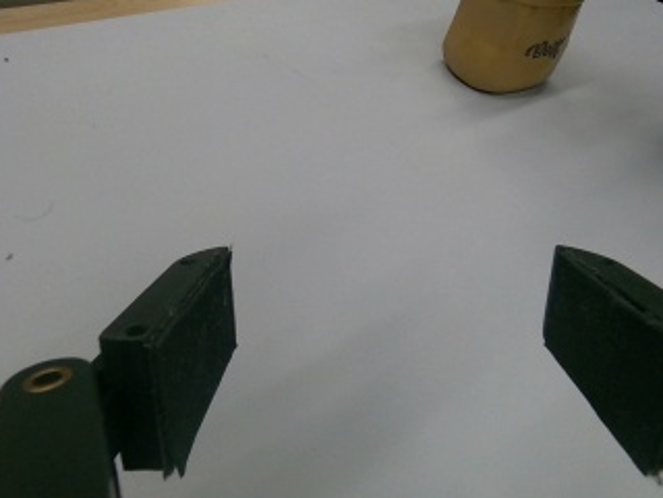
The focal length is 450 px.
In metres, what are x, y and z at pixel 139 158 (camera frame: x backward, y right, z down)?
(-0.243, -0.102, -0.048)

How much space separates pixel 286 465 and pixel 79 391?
103 mm

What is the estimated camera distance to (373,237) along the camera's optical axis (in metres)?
0.218

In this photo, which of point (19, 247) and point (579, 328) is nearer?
point (579, 328)

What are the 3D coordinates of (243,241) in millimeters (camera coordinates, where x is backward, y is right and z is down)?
(-210, -41, -3)

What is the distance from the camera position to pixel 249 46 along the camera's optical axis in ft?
1.087

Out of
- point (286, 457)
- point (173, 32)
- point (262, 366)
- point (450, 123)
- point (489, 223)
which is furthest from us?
point (173, 32)

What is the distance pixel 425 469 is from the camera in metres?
0.150

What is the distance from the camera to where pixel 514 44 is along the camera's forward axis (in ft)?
0.937

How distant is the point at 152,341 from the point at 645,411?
0.078 metres

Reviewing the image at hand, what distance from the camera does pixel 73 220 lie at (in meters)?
0.212

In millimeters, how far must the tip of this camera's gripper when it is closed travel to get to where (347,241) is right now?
102

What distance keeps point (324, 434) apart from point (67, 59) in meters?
0.296

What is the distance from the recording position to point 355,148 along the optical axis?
0.262 metres

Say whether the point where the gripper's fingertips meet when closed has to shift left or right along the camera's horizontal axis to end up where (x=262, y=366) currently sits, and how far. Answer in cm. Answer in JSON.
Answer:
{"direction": "left", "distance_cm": 3.9}

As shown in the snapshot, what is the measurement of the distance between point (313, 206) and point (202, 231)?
56 millimetres

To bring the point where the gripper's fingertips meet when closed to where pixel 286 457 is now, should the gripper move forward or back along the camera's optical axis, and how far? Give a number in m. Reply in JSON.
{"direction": "forward", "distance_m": 0.037}

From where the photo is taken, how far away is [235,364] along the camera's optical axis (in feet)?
0.561

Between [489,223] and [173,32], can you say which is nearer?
[489,223]

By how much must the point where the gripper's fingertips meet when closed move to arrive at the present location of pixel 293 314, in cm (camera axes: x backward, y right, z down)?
(-7.3, -2.9, 1.9)

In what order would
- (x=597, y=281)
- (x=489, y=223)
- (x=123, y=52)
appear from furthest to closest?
1. (x=123, y=52)
2. (x=489, y=223)
3. (x=597, y=281)

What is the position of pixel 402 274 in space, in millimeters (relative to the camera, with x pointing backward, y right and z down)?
(-204, 33, 12)

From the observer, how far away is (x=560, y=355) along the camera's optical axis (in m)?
0.095

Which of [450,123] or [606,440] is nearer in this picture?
[606,440]

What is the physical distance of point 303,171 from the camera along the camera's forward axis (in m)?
0.246

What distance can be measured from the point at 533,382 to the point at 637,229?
0.400 feet

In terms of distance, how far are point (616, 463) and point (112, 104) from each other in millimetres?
307
